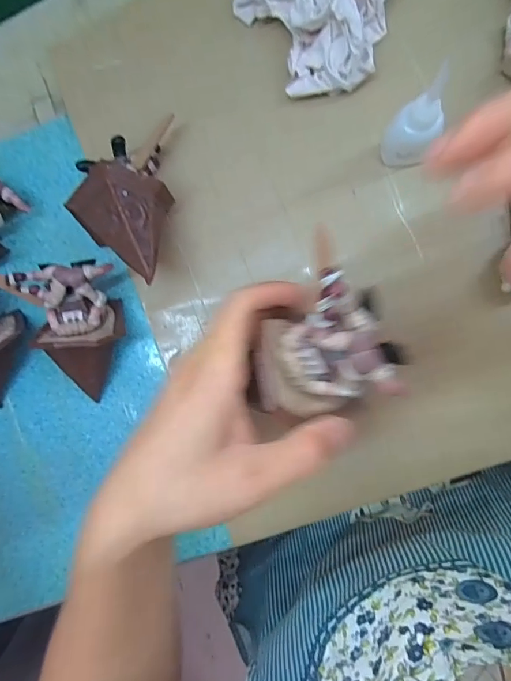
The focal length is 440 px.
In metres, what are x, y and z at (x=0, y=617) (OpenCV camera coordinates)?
(-0.210, 0.229, 0.366)

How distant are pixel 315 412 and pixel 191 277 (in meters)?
0.16

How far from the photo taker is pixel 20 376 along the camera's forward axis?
35.4 centimetres

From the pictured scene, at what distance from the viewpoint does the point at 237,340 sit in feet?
0.67

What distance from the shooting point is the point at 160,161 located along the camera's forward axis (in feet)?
1.07

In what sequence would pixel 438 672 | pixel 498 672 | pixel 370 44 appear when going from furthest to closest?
pixel 370 44
pixel 498 672
pixel 438 672

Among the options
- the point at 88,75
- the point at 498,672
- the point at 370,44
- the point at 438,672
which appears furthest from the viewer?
the point at 88,75

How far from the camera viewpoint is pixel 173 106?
32.6 cm

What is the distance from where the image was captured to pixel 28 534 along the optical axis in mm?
361

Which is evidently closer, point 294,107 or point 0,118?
point 294,107

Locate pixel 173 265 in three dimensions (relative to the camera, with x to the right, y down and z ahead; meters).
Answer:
(-0.061, -0.056, 0.331)

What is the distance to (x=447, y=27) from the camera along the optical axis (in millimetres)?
300

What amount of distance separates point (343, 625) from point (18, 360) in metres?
0.29

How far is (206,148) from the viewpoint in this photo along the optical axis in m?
0.32

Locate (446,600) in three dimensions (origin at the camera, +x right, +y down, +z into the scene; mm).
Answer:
(83, 113, 194)

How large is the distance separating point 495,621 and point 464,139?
18.2 centimetres

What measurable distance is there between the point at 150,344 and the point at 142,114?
17.0cm

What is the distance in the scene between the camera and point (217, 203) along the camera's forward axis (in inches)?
12.68

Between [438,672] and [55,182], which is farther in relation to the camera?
[55,182]

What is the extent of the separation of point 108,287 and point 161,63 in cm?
17.1

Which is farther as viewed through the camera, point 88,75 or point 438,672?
point 88,75

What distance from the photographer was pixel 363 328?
189 millimetres

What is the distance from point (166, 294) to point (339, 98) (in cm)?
18.3
